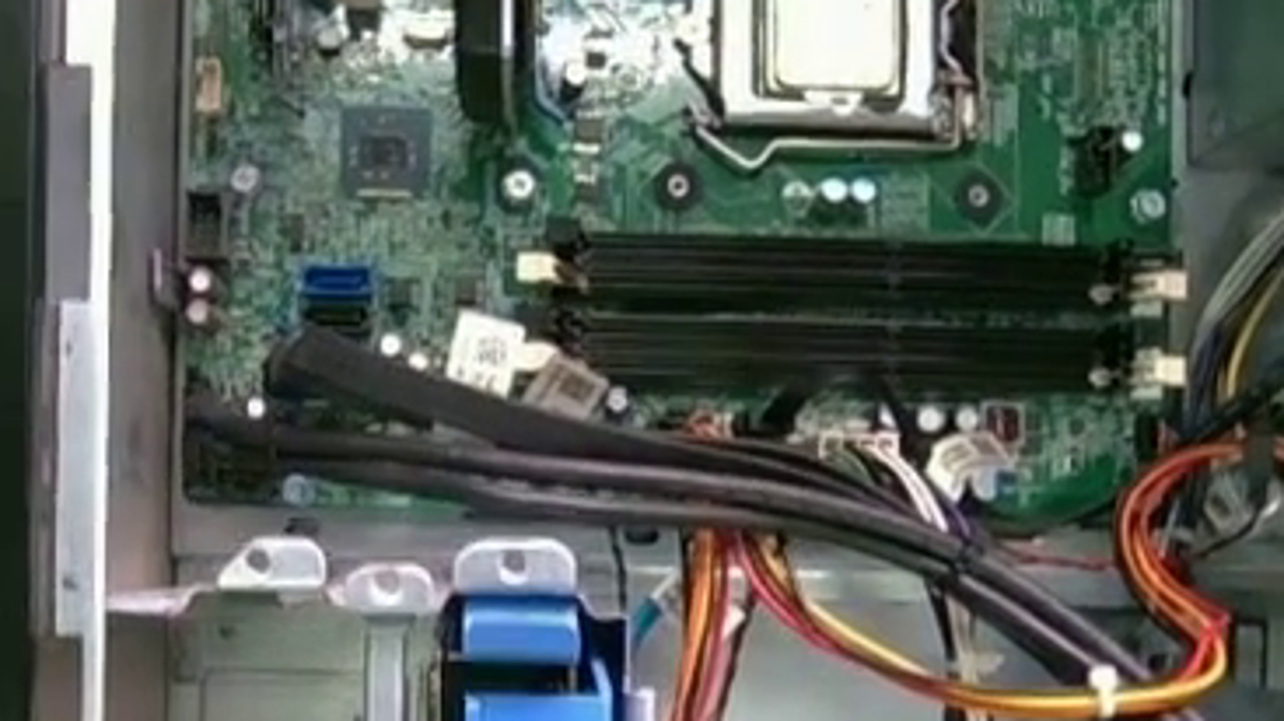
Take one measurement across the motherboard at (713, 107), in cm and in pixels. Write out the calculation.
Physical size ≈ 24.6 cm
Edges: (188, 103), (1171, 112)
Size in the image = √((1171 − 188)² + (112 − 103)²) = 983 px
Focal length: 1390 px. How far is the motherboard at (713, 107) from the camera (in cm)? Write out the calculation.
Distance = focal length × physical size ÷ size in the image = 1390 × 24.6 ÷ 983 = 34.8 cm
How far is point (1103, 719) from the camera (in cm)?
26.2
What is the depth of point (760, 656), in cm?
36.0
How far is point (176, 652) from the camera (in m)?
0.349
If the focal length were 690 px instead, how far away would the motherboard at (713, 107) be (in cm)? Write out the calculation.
Distance = focal length × physical size ÷ size in the image = 690 × 24.6 ÷ 983 = 17.3 cm
